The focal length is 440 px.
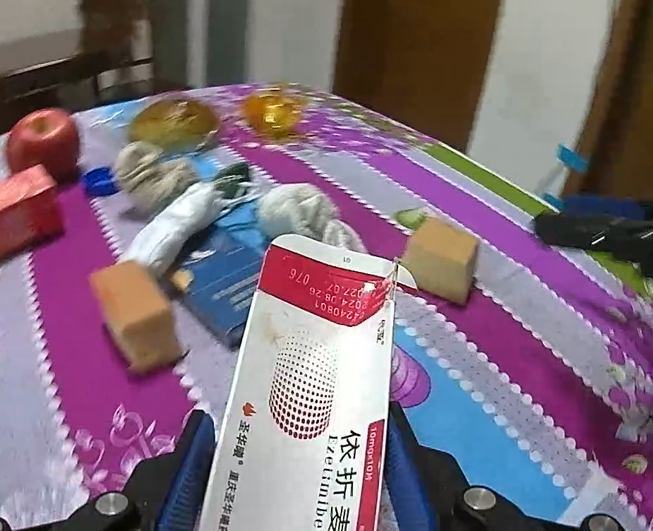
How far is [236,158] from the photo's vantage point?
1.331 ft

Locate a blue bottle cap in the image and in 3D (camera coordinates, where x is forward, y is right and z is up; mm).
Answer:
(99, 179), at (340, -197, 80)

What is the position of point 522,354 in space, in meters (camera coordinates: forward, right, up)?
(0.233, 0.116, -0.049)

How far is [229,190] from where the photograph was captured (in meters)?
0.314

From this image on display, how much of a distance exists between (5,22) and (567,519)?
2409 mm

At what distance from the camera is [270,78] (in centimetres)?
255.1

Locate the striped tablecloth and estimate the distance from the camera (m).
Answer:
(505, 356), 0.230 m

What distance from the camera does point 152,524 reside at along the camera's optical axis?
0.066 m

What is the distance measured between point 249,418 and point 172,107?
38.8 centimetres

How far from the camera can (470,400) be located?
0.202m

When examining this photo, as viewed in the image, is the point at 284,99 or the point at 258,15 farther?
the point at 258,15

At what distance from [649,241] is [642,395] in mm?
134

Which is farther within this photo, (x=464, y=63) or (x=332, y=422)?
(x=464, y=63)

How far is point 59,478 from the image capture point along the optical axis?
139 millimetres

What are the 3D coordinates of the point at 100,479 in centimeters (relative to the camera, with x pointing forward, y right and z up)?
(14.4, -9.2, -8.5)

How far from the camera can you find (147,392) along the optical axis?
0.183 metres

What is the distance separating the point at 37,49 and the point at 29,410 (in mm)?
1829

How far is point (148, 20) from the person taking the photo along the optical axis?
1834mm

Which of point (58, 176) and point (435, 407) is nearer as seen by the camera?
point (435, 407)
